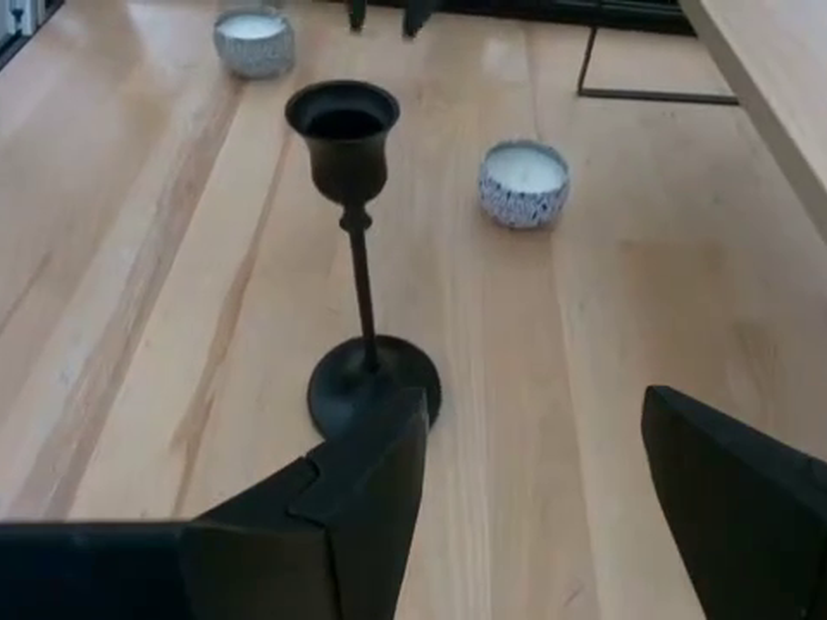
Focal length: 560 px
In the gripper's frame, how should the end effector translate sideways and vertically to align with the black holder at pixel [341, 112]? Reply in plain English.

In the gripper frame, pointing the fingers straight at the black holder at pixel [341, 112] calls for a shift of 5.2 cm left and 5.3 cm up.

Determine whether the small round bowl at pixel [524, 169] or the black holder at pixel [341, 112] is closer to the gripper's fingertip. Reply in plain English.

Of the two candidates, the small round bowl at pixel [524, 169] and the black holder at pixel [341, 112], the one nearest the TCP is the black holder.

